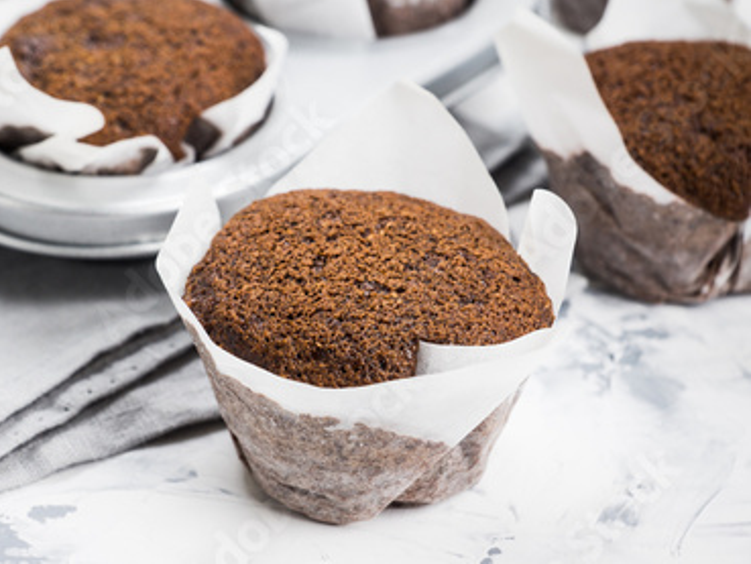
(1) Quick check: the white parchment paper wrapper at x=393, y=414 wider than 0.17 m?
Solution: no
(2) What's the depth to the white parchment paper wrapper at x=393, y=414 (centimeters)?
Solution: 34.4 cm
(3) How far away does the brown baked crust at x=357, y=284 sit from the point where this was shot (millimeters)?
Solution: 363 mm
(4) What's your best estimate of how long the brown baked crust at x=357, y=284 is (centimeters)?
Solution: 7.4 cm
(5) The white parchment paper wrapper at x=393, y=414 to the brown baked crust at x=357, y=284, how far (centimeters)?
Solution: 3.2 cm
